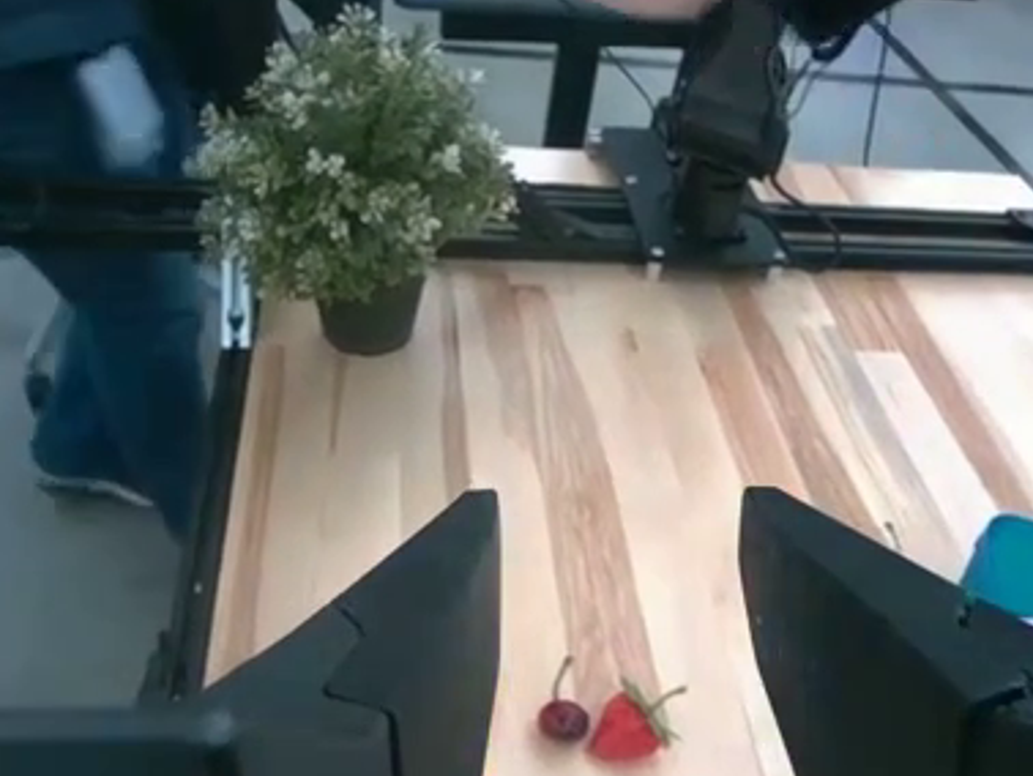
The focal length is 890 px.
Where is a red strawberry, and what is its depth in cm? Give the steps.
Pixel: (635, 733)
Endpoints: (632, 761), (639, 693)
Apparent span = sqrt((639 - 632)**2 + (761 - 693)**2) = 68 px
Physical span ~ 3.2 cm
Depth = focal length * physical span / apparent span = 890 * 3.2 / 68 = 41.9 cm
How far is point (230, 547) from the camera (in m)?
0.497
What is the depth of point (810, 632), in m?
0.084
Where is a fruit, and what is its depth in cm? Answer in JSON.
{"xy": [564, 719], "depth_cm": 43.0}
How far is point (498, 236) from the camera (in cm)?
72.3
